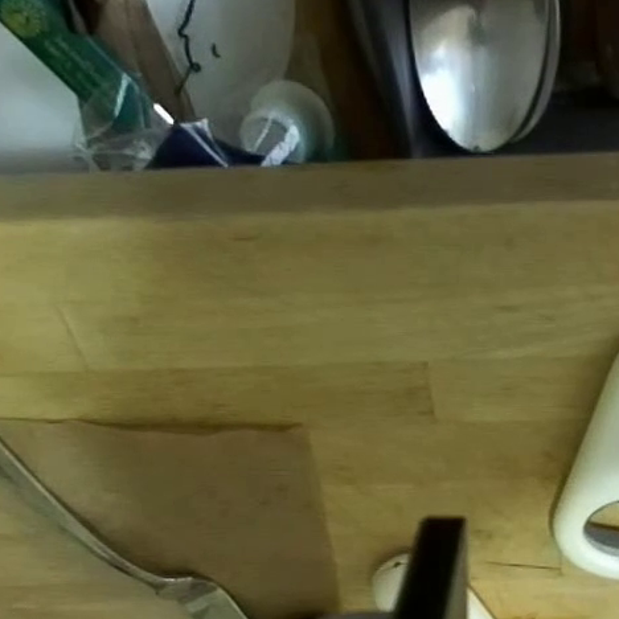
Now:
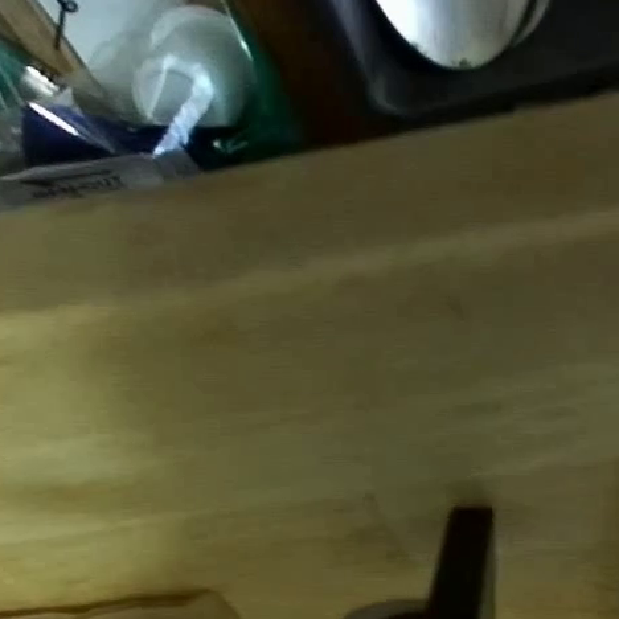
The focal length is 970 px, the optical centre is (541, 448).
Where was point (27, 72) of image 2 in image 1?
[156, 107]
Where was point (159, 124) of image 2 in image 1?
[258, 154]
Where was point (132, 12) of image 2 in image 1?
[242, 78]
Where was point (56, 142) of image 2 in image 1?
[186, 151]
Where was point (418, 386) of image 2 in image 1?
[475, 289]
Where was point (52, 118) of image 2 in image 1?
[193, 133]
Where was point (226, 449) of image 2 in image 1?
[354, 316]
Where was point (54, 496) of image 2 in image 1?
[238, 336]
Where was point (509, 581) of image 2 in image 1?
[492, 443]
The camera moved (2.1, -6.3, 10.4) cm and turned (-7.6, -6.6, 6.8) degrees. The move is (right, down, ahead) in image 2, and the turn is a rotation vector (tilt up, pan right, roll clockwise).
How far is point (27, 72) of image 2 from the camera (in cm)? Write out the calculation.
Same point in image 1: (156, 107)
Lens distortion: small
Corrected for the turn = (156, 107) rotated by (7.6, 6.6, -6.8) degrees = (218, 16)
Parallax in x = 218 - 27 = 191 px
Pixels from centre = 218 - 541 = -323 px
Depth = (focal length * move right - pixels from centre * move ahead) / parallax = (970 * 2.1 - (-323) * 10.4) / 191 = (2037 - (-3359.2)) / 191 = 5396.2 / 191 = 28.3 cm
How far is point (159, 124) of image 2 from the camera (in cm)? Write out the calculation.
Same point in image 1: (258, 154)
Lens distortion: small
Corrected for the turn = (258, 154) rotated by (7.6, 6.6, -6.8) degrees = (324, 48)
Parallax in x = 324 - 159 = 165 px
Pixels from centre = 324 - 541 = -217 px
Depth = (focal length * move right - pixels from centre * move ahead) / parallax = (970 * 2.1 - (-217) * 10.4) / 165 = (2037 - (-2256.8)) / 165 = 4293.8 / 165 = 26.0 cm
